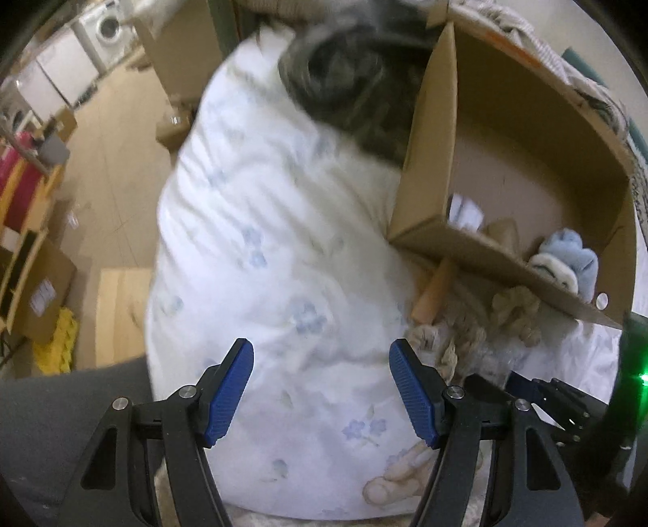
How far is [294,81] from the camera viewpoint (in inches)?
7.31

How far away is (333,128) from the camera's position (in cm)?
21.3

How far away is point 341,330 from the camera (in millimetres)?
172

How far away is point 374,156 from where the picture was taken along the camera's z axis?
20.7 centimetres

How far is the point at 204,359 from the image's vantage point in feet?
0.514

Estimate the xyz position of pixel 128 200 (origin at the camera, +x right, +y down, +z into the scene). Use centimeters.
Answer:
(-74.0, -28.9, 71.8)

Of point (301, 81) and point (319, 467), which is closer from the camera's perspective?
point (319, 467)

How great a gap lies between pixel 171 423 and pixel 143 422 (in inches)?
0.58

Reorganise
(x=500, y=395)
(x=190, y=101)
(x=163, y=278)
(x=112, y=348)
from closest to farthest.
(x=500, y=395), (x=163, y=278), (x=112, y=348), (x=190, y=101)

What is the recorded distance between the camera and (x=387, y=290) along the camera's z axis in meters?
0.177

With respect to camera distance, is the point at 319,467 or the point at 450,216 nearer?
the point at 319,467

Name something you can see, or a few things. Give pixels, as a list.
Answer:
- open brown cardboard box (522,133)
- light blue plush toy (567,260)

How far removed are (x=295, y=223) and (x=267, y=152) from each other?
3.05 inches

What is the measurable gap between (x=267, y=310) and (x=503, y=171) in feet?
0.877

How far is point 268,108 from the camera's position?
0.707 ft

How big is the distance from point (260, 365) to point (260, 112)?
0.238 meters

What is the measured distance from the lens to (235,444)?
0.478 feet

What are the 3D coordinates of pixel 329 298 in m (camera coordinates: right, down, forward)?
(0.006, 0.016, 0.177)
